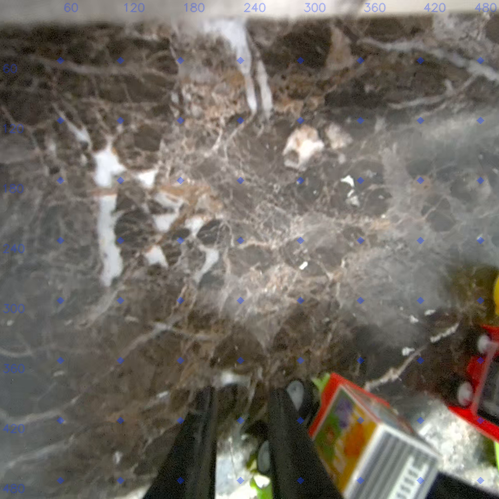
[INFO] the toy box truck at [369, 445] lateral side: right
